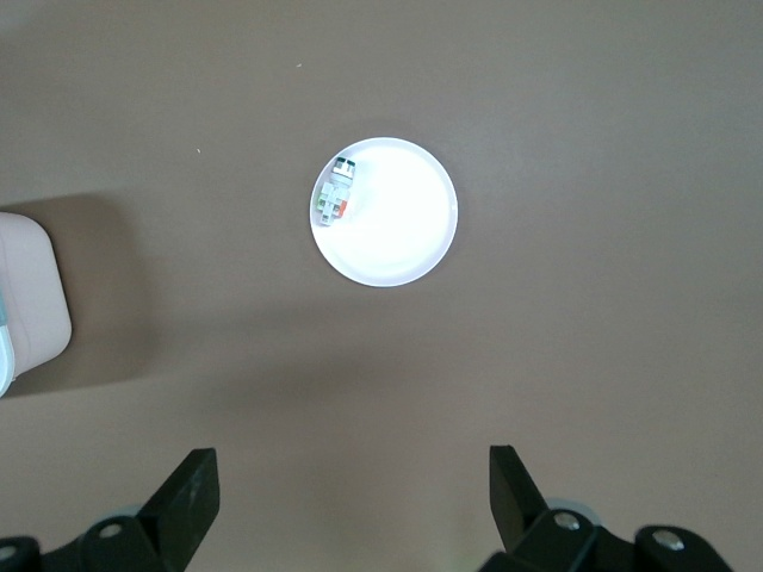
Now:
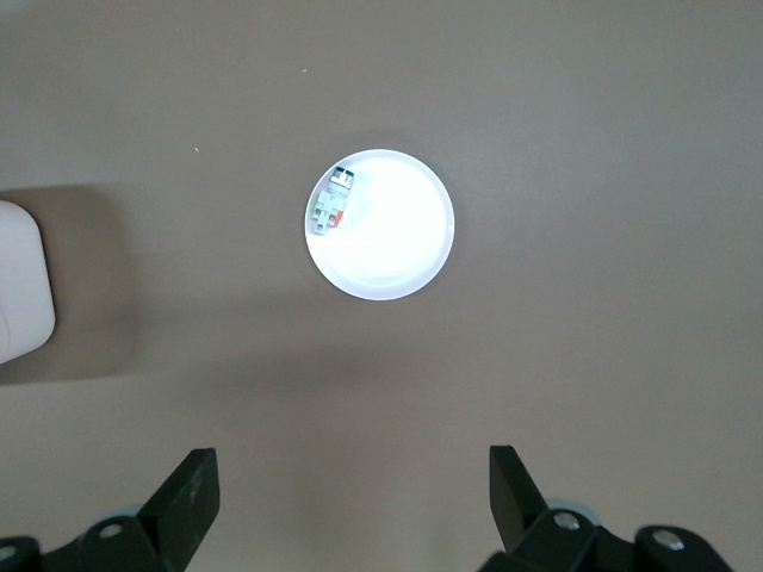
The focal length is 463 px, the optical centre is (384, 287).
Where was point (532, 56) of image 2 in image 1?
[523, 35]
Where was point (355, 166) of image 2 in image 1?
[356, 155]
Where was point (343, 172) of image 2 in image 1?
[345, 162]
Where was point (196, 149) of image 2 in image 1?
[198, 150]
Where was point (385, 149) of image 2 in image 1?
[385, 137]
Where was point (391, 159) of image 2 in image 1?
[391, 146]
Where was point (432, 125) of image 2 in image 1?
[428, 110]
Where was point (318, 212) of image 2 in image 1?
[323, 203]
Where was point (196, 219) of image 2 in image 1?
[202, 220]
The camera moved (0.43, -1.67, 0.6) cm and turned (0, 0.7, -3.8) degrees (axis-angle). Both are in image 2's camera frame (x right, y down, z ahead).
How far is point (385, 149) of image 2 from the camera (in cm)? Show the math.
In image 1: (385, 137)
Lens distortion: small
With the camera's turn undone = (385, 137) rotated by (0, -0.7, 3.8) degrees = (389, 137)
Parallax in y = 137 - 149 = -12 px
Pixels from centre = 137 - 287 = -150 px
Depth = (focal length × move down - pixels from centre × move ahead) / parallax = (463 × (-1.67) - (-150) × 0.6) / (-12) = (-773.21 - (-90)) / (-12) = -683.21 / (-12) = 56.9 cm
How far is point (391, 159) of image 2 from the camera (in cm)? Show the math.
In image 1: (391, 146)
Lens distortion: small
With the camera's turn undone = (391, 146) rotated by (0, -0.7, 3.8) degrees = (395, 147)
Parallax in y = 147 - 159 = -12 px
Pixels from centre = 147 - 287 = -140 px
Depth = (focal length × move down - pixels from centre × move ahead) / parallax = (463 × (-1.67) - (-140) × 0.6) / (-12) = (-773.21 - (-84)) / (-12) = -689.21 / (-12) = 57.4 cm
